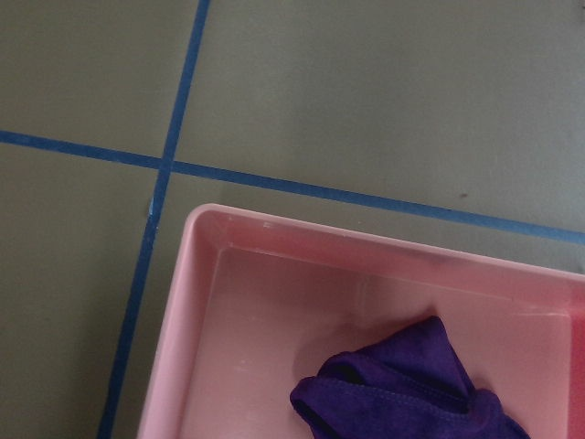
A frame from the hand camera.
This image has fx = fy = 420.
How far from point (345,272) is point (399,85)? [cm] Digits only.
18.3

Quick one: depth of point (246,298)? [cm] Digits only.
34.5

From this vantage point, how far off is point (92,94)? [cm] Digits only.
37.2

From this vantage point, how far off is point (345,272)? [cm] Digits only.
35.5

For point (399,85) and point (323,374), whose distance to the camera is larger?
point (399,85)

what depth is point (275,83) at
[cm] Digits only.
38.7

